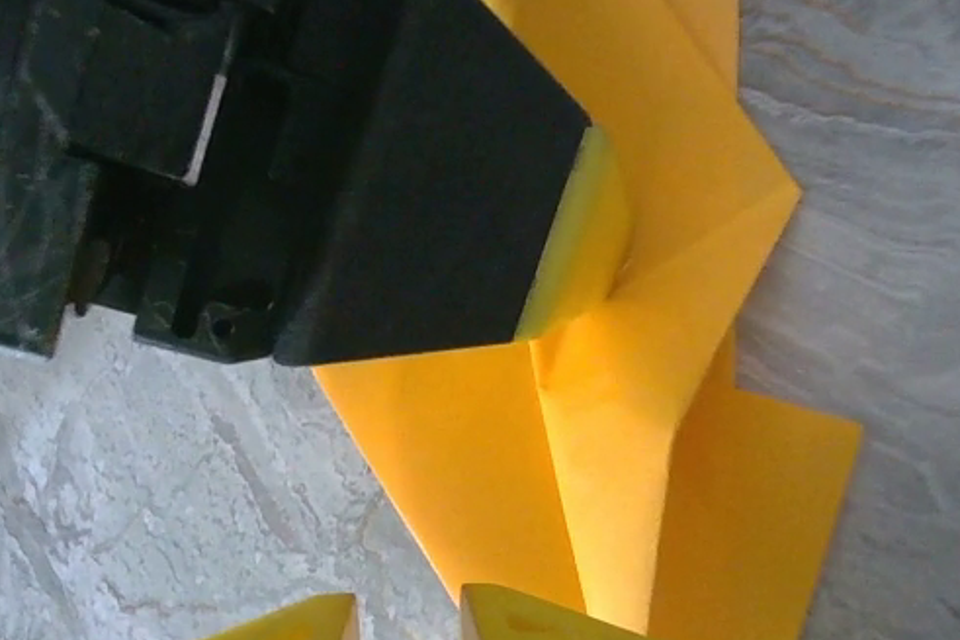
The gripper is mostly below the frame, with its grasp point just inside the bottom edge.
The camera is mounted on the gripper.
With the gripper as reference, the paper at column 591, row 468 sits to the right.
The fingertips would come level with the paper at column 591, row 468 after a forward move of 45 mm.
